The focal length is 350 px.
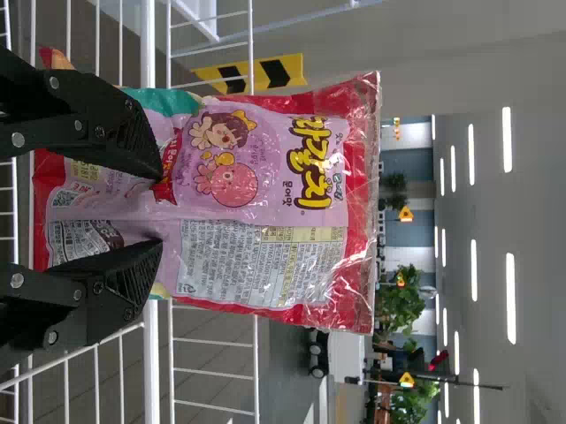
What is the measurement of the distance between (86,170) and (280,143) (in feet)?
0.37

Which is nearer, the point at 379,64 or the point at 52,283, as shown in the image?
the point at 52,283

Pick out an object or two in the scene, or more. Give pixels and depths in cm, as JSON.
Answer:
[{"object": "snack bag", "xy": [256, 212], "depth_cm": 19.3}]

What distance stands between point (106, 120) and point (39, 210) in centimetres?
8.9

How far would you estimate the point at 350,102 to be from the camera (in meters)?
0.23

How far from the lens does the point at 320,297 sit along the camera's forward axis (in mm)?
227

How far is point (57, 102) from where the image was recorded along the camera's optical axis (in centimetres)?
11.8

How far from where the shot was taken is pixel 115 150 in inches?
5.67

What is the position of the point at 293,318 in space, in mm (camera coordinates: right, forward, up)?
(7, 228, -72)

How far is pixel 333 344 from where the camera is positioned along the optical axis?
167.86 inches

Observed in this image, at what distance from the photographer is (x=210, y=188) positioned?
0.19 meters

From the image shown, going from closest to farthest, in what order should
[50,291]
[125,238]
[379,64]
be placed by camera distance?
1. [50,291]
2. [125,238]
3. [379,64]

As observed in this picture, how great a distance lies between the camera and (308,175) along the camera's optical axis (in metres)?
0.20

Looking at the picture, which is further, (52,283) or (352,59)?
(352,59)

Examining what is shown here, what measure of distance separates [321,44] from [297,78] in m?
0.15

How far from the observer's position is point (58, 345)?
10.8 centimetres

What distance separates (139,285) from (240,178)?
7.6cm

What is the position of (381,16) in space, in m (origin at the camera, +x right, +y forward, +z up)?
(0.352, 1.222, 0.683)
